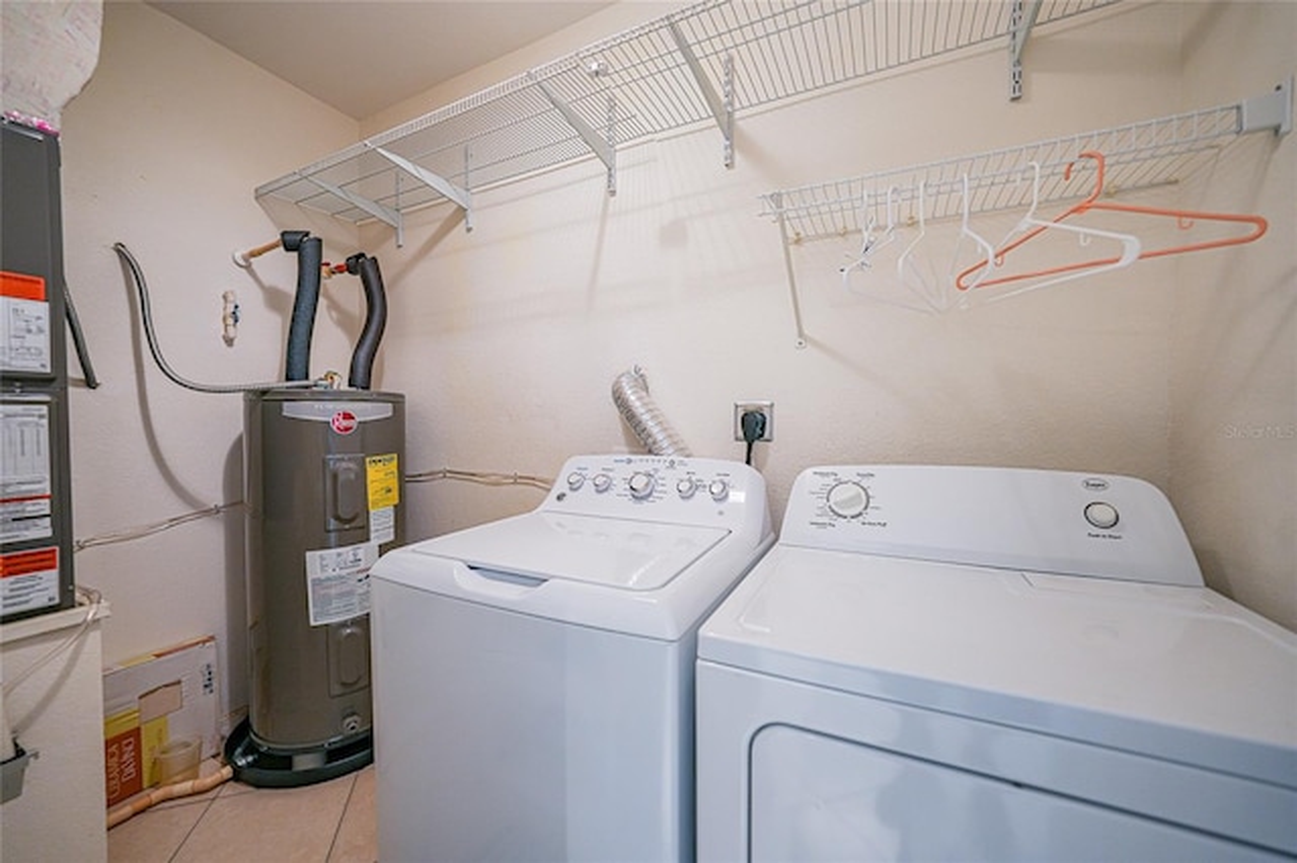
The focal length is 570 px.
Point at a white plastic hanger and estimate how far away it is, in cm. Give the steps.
Position in the image: (1054, 225)
Opposite edges: (961, 274), (1135, 238)
Apparent size = √((1135 − 961)² + (274 − 238)²) = 178 px
Actual size ≈ 22.3 cm
Depth = focal length × actual size ÷ apparent size = 570 × 22.3 ÷ 178 = 71.4 cm
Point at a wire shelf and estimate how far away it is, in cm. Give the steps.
Position in the image: (1022, 175)
Opposite edges: (783, 227), (1289, 114)
Apparent size = √((1289 − 783)² + (227 − 114)²) = 518 px
Actual size ≈ 83.7 cm
Depth = focal length × actual size ÷ apparent size = 570 × 83.7 ÷ 518 = 92.1 cm
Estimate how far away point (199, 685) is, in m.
1.341
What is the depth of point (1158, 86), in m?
0.880
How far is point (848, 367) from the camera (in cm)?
109.4
